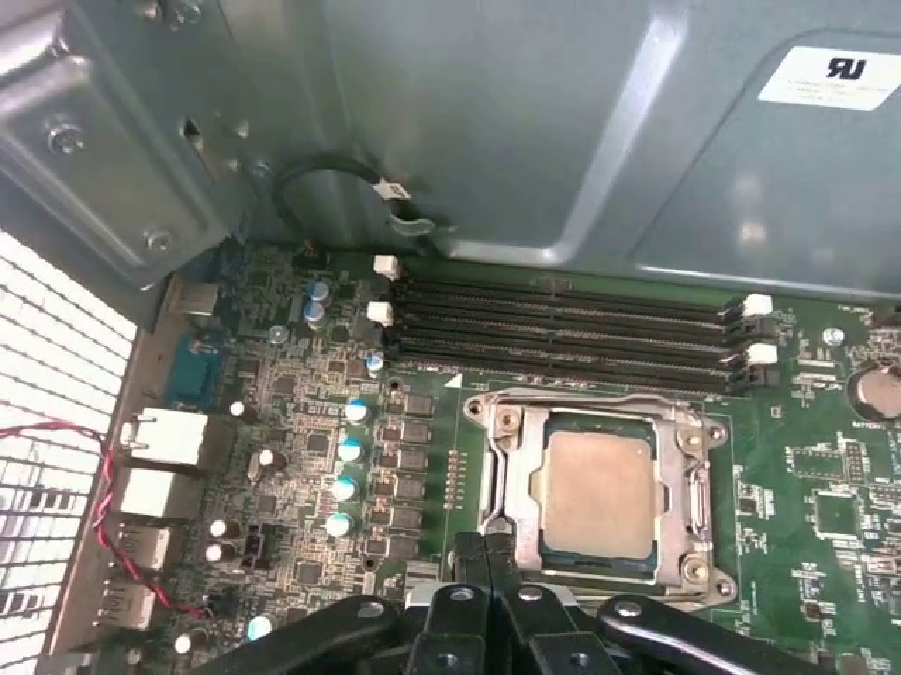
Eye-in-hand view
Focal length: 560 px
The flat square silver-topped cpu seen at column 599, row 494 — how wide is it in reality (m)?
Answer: Approximately 0.042 metres.
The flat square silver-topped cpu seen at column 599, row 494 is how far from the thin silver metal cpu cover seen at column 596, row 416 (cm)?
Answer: ~3.1 centimetres
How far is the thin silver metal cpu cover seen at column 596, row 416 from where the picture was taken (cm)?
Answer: The depth is 21.6 centimetres.
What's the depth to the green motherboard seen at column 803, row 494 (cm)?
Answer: The green motherboard seen at column 803, row 494 sits about 21.0 centimetres away.
